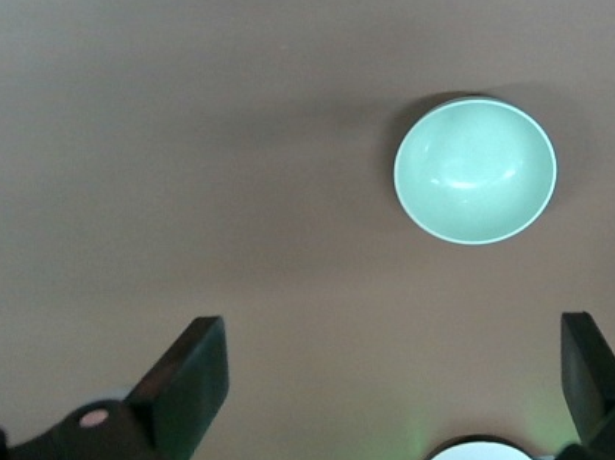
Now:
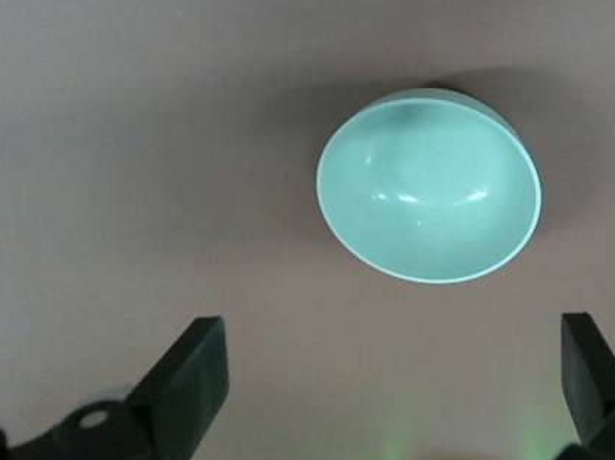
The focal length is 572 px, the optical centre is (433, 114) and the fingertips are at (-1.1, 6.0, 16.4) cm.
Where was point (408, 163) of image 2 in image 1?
[455, 151]
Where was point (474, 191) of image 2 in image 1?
[505, 171]
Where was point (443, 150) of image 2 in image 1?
[483, 140]
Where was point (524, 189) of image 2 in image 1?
[544, 166]
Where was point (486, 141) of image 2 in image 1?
[516, 132]
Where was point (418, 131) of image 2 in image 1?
[465, 126]
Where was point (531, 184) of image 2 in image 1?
[550, 162]
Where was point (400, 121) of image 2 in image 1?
[453, 119]
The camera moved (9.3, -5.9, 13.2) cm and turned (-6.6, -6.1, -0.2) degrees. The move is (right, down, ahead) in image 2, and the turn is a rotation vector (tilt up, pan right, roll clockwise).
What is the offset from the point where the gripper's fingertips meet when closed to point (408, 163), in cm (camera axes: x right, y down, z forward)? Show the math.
Match in image 1: (455, 151)
Lens distortion: small
With the camera's turn undone = (455, 151) rotated by (6.6, 6.1, 0.2) degrees = (516, 85)
Disparity in x = 516 − 408 = 108 px
Pixels from centre = 516 − 433 = 83 px
Depth = (focal length × move right − pixels from centre × move ahead) ÷ disparity = (572 × 9.3 − 83 × 13.2) ÷ 108 = (5319.6 − 1095.6) ÷ 108 = 4224 ÷ 108 = 39.1 cm
Right of the camera = (x − centre x) × depth ÷ focal length = (408 − 433) × 39.1 ÷ 572 = -1.7 cm
Down from the camera = (y − centre y) × depth ÷ focal length = (163 − 114) × 39.1 ÷ 572 = 3.3 cm
From the fingertips = (right, down, depth) − fingertips = (-1.7, 3.3, 39.1) − (-1.1, 6.0, 16.4) = (-0.6, -2.7, 22.7) cm
Between the fingers? no
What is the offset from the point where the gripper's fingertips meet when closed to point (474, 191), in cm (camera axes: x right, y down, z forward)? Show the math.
Match in image 1: (505, 171)
Lens distortion: small
With the camera's turn undone = (505, 171) rotated by (6.6, 6.1, 0.2) degrees = (567, 106)
Disparity in x = 567 − 474 = 93 px
Pixels from centre = 567 − 433 = 134 px
Depth = (focal length × move right − pixels from centre × move ahead) ÷ disparity = (572 × 9.3 − 134 × 13.2) ÷ 93 = (5319.6 − 1768.8) ÷ 93 = 3550.8 ÷ 93 = 38.2 cm
Right of the camera = (x − centre x) × depth ÷ focal length = (474 − 433) × 38.2 ÷ 572 = 2.7 cm
Down from the camera = (y − centre y) × depth ÷ focal length = (191 − 114) × 38.2 ÷ 572 = 5.1 cm
From the fingertips = (right, down, depth) − fingertips = (2.7, 5.1, 38.2) − (-1.1, 6.0, 16.4) = (3.8, -0.9, 21.8) cm
Between the fingers? no
